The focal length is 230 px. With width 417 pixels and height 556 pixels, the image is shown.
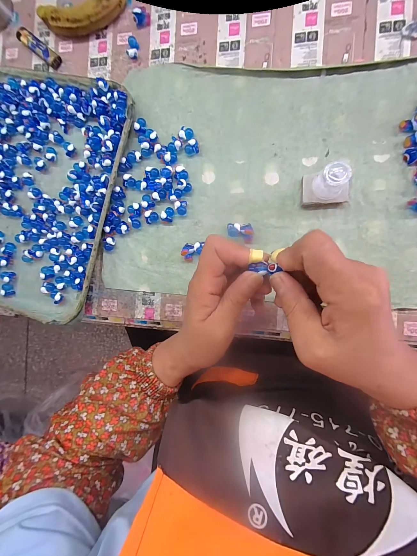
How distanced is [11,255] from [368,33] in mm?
553

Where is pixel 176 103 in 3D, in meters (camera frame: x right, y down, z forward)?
(-0.043, -0.234, 0.312)

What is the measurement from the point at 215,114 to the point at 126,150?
0.13m

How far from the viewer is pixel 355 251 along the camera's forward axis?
0.28 metres

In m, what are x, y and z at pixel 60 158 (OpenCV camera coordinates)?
(-0.216, -0.174, 0.339)

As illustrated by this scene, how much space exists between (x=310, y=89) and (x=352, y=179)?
0.12m

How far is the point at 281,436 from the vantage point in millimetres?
211

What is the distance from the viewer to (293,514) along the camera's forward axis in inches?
7.28

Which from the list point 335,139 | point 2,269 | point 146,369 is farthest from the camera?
point 2,269

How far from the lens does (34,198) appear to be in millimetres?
337

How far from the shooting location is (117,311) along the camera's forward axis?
0.33m

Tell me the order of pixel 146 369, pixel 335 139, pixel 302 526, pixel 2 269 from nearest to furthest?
1. pixel 302 526
2. pixel 146 369
3. pixel 335 139
4. pixel 2 269

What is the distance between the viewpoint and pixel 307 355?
6.47 inches

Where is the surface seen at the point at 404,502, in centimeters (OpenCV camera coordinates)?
(14.8, 16.9, 17.5)

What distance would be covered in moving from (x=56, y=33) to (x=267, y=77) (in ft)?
1.04

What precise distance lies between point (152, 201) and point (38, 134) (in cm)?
19.8

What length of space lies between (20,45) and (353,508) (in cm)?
68.5

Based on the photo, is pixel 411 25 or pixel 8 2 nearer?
pixel 411 25

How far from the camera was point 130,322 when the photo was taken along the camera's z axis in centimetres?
33.1

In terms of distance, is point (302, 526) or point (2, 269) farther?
point (2, 269)

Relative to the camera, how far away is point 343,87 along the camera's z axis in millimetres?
278

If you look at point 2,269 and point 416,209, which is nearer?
point 416,209

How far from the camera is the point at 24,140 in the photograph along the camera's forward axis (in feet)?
1.12
